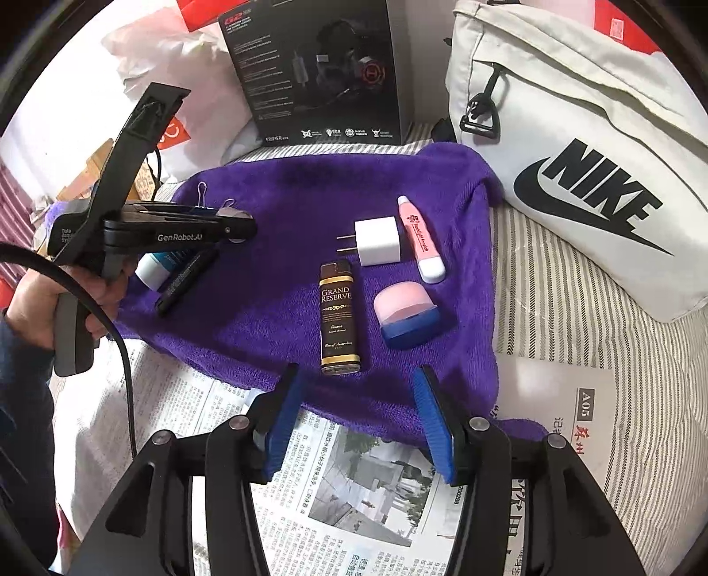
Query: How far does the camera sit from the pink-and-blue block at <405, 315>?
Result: Depth: 15.1 cm.
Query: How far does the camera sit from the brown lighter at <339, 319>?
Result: Depth: 16.5 cm.
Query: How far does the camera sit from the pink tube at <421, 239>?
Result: Depth: 18.7 cm.
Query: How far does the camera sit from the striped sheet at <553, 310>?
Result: Depth: 16.0 cm.
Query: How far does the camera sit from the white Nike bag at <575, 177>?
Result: Depth: 13.5 cm.
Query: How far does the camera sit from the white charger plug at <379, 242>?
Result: Depth: 17.6 cm.
